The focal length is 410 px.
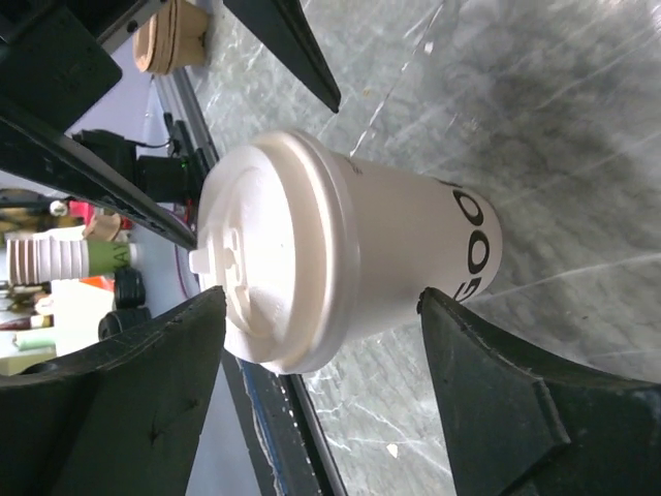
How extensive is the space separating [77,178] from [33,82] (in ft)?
0.145

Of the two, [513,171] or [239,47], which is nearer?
[513,171]

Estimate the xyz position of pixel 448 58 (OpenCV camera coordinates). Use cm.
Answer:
(5.9, -10.0, 21.5)

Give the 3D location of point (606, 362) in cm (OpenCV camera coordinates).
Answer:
(10.6, 4.6, 15.9)

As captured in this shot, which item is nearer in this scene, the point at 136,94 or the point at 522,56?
the point at 522,56

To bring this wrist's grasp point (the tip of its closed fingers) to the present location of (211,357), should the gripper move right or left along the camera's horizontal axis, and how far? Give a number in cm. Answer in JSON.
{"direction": "left", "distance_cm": 3.5}

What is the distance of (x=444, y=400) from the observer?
118mm

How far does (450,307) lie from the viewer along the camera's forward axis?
12.0 cm

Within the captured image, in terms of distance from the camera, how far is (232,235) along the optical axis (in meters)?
0.154

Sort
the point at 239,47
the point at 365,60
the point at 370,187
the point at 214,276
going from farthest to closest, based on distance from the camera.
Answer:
the point at 239,47 > the point at 365,60 > the point at 214,276 > the point at 370,187

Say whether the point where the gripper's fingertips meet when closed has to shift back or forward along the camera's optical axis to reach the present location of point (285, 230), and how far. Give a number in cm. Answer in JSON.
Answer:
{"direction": "back", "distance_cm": 3.0}

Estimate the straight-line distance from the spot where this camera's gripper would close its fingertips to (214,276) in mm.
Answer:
47

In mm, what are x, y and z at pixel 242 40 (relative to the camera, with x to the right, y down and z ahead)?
(-101, -215, 424)

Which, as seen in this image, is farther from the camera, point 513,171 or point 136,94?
point 136,94

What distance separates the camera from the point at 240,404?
1.472ft

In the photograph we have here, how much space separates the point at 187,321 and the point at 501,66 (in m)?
0.178

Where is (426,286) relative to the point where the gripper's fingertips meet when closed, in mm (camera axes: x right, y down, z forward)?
(38, -3, 3)

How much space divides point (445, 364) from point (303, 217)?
59 mm

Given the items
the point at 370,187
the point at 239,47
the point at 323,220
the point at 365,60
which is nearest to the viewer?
the point at 323,220

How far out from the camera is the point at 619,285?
0.508 ft

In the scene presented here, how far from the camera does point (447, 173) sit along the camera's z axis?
0.717 feet

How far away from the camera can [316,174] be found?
12.1 cm

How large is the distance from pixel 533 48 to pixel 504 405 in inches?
6.52

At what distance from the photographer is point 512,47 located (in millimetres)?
186

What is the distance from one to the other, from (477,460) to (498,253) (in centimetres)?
11.9

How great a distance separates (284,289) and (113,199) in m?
0.078

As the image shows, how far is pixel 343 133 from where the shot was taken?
0.290 metres
